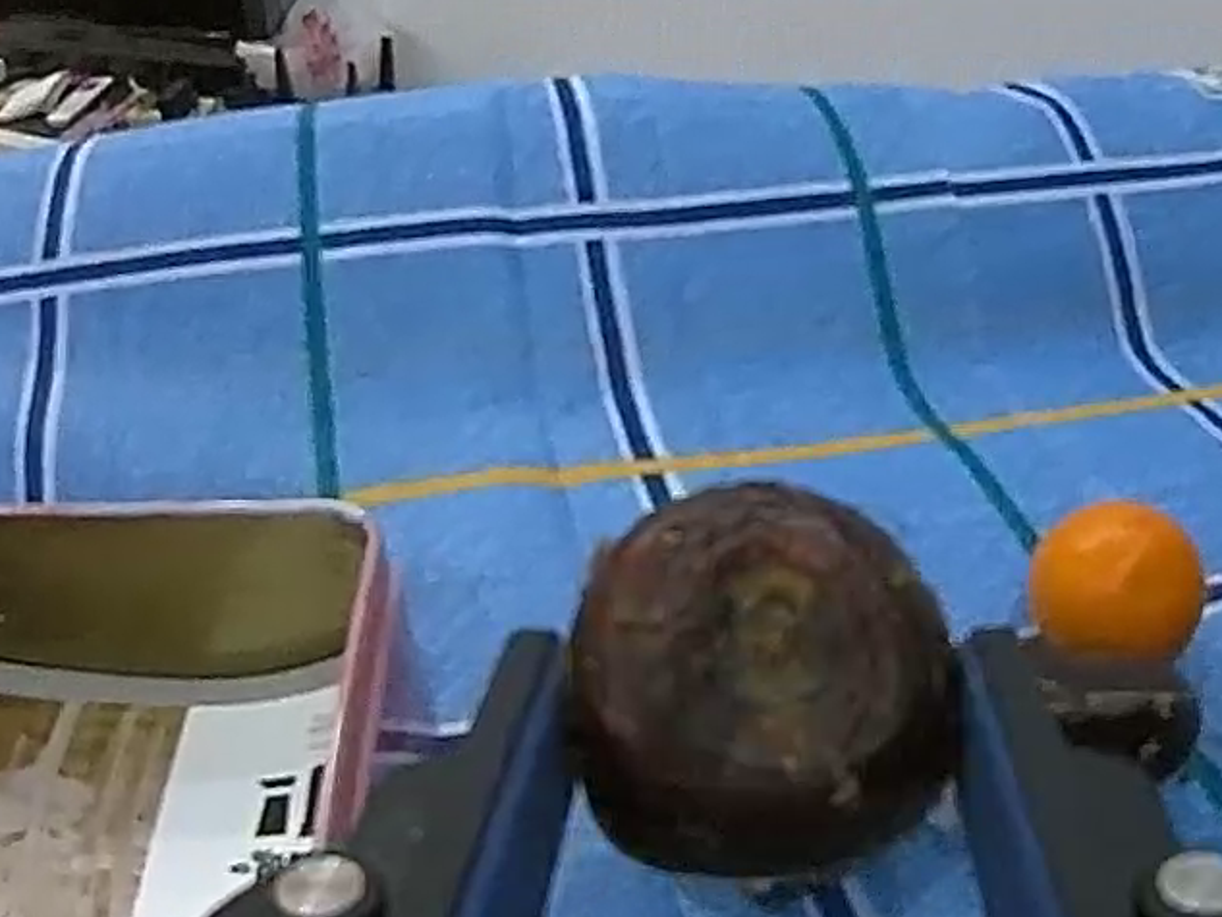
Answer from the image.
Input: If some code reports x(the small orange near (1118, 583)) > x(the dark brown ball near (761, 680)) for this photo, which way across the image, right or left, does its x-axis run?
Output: right
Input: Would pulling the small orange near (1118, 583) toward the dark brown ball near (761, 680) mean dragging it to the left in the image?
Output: yes
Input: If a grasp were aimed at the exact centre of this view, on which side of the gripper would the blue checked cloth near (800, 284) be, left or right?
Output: right
